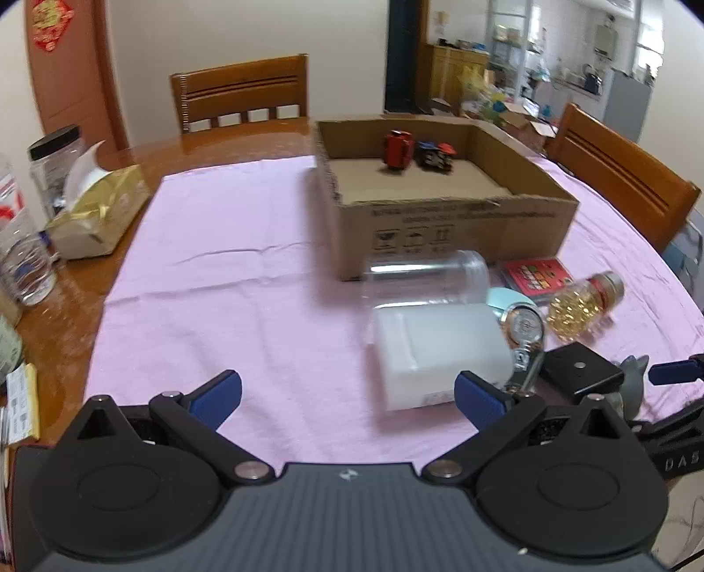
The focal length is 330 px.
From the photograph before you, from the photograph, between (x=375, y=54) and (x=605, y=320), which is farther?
(x=375, y=54)

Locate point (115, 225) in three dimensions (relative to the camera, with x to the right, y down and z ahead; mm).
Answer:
(-275, -84, 310)

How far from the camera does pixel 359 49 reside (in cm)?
163.7

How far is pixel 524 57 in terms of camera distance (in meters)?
2.750

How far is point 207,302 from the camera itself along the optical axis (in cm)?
25.9

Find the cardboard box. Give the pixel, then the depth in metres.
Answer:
(445, 219), 0.249 metres

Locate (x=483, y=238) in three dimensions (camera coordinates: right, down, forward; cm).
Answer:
(12.0, -5.1, 27.1)

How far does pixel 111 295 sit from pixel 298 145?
38.2cm

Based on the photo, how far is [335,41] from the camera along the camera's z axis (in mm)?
1570

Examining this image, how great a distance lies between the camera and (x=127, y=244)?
31.9 centimetres

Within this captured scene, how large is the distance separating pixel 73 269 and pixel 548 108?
206.90 inches

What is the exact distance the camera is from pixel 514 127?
8.640 feet

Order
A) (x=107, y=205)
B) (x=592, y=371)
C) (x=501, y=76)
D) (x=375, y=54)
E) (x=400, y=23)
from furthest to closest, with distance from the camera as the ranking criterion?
(x=501, y=76)
(x=400, y=23)
(x=375, y=54)
(x=107, y=205)
(x=592, y=371)

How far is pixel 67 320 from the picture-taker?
23.9 centimetres

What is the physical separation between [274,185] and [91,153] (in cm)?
26.1

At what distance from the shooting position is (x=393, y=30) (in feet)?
9.648

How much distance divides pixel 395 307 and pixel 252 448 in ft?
0.419

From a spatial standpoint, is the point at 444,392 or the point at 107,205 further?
the point at 107,205

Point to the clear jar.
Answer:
(422, 276)

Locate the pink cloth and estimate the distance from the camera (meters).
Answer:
[229,281], 0.277 meters

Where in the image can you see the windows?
(647, 39)
